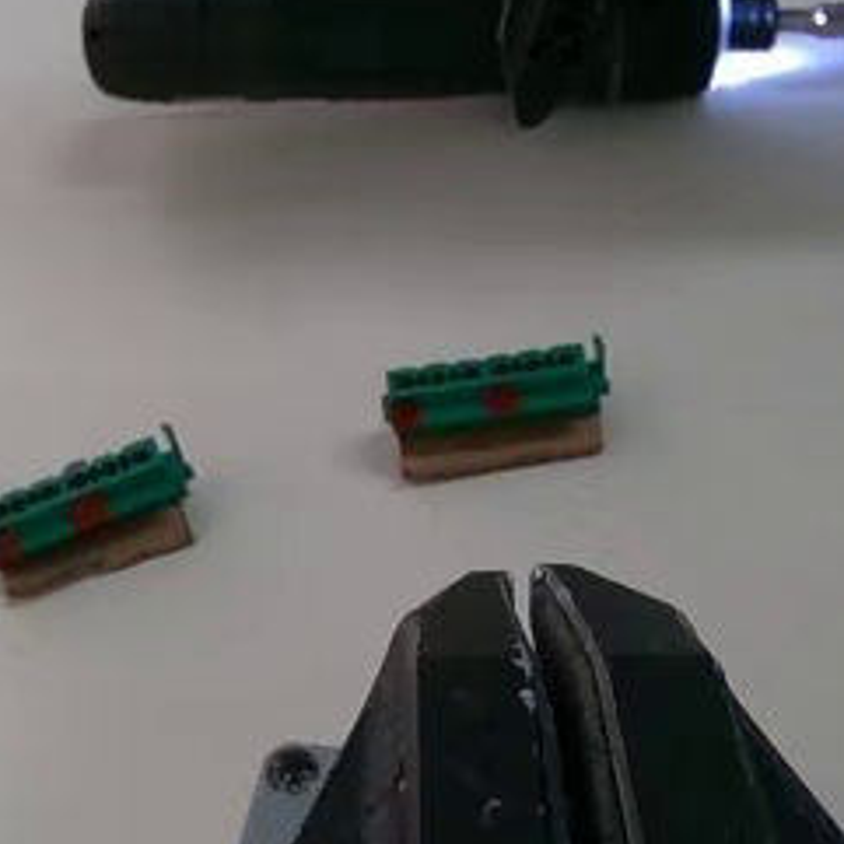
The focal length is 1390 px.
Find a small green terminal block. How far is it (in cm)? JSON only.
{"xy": [103, 513], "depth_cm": 28.4}
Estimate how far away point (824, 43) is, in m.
0.385
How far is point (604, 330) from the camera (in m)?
0.316
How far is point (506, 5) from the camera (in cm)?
33.7
